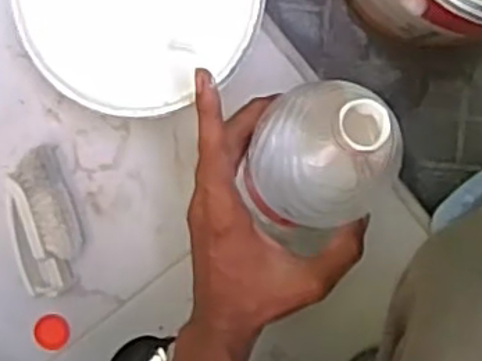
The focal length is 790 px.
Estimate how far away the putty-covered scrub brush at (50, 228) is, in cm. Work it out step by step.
Opposite edges: (26, 152), (64, 293)
Real size parallel to the image plane ≈ 12.4 cm
Apparent size = √((64 − 26)² + (293 − 152)²) = 146 px
Depth = focal length × real size / apparent size = 790 × 12.4 / 146 = 67.1 cm
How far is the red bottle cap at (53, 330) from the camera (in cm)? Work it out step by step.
Opposite edges: (32, 332), (70, 332)
Real size parallel to the image plane ≈ 3.4 cm
Apparent size = 70 − 32 = 38 px
Depth = focal length × real size / apparent size = 790 × 3.4 / 38 = 70.7 cm
